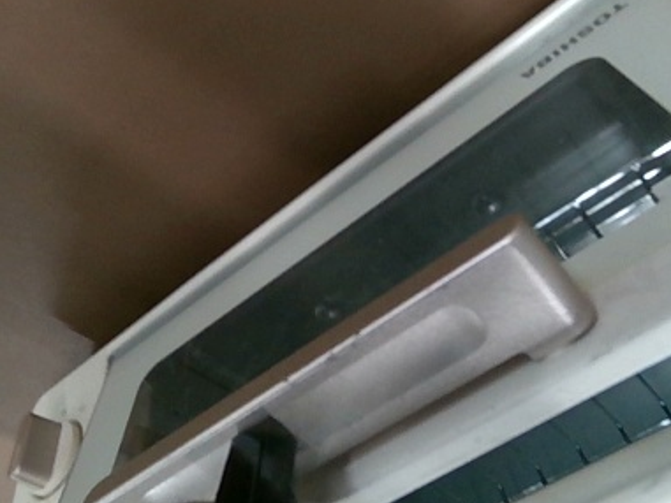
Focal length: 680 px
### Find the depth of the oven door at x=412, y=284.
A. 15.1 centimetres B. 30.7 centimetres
A

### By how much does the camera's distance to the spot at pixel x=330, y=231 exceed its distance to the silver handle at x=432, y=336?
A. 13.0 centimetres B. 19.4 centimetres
A

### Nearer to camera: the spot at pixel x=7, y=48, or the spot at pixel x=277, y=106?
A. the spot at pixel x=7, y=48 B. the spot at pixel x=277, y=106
A

